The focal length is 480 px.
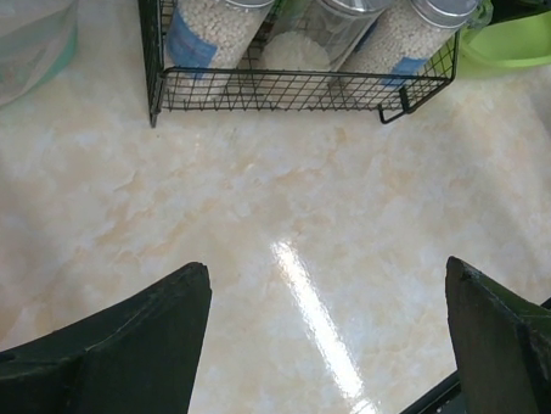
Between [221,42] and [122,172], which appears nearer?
[221,42]

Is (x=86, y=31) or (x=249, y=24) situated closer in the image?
(x=249, y=24)

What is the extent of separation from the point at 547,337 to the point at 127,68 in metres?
0.44

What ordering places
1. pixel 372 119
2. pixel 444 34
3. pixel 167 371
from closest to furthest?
pixel 167 371 < pixel 444 34 < pixel 372 119

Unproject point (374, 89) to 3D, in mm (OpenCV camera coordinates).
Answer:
(91, -108, 432)

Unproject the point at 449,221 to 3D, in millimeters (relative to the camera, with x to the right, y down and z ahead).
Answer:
(196, 16, 519)

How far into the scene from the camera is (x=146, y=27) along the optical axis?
446 mm

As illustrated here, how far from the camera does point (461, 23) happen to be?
346 mm

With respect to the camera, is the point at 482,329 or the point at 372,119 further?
the point at 372,119

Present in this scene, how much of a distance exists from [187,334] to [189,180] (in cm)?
32.6

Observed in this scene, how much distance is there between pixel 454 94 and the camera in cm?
56.3

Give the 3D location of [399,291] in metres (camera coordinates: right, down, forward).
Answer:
(0.129, 0.087, 0.481)

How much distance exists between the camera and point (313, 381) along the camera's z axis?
43.6 cm

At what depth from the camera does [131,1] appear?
468mm

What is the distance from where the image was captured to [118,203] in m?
0.42

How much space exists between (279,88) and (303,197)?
4.64 inches

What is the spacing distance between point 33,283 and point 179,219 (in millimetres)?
123

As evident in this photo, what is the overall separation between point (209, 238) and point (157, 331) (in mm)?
334

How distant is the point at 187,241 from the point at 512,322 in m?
0.36

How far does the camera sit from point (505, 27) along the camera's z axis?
609mm

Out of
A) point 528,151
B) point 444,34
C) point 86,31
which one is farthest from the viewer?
point 528,151

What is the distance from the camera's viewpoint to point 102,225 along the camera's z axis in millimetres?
415

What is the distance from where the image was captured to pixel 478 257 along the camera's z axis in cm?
52.0
